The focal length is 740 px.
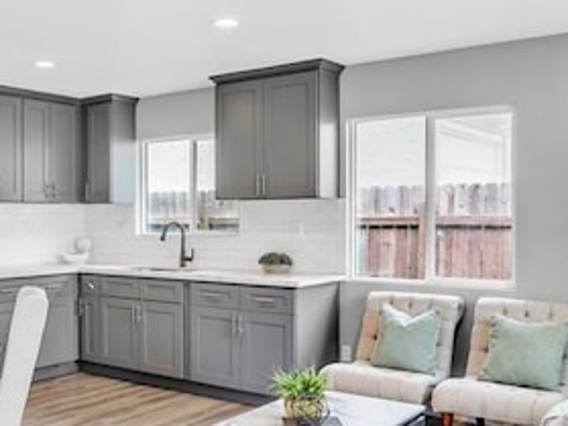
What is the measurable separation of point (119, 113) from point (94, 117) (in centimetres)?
26

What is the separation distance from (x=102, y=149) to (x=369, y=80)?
8.23ft

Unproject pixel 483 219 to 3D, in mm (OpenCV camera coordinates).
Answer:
(1264, 47, 5036)

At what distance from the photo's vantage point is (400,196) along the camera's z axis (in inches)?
211

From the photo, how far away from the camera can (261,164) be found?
5.55m

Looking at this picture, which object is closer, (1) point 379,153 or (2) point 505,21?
(2) point 505,21

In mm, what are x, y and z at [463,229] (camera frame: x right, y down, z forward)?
(1156, 115, 5111)

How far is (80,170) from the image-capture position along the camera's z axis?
6.65 m

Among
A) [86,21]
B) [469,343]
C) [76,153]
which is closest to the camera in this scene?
[86,21]

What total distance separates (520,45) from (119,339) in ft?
11.7

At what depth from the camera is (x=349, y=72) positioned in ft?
17.8

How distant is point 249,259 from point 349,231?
0.91 m

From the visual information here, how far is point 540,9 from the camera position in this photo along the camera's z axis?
13.5 ft

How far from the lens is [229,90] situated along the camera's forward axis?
5.68 m

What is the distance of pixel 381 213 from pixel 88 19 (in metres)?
2.52

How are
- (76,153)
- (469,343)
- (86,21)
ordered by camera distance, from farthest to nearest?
1. (76,153)
2. (469,343)
3. (86,21)

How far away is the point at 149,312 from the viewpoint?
5.68 meters

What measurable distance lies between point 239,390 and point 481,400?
1.78m

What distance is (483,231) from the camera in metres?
5.04

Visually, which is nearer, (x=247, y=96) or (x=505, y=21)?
(x=505, y=21)

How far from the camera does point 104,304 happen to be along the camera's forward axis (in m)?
5.92

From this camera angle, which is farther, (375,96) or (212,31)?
(375,96)

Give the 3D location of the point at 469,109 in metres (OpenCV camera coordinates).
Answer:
(1.16, -0.66, 5.00)
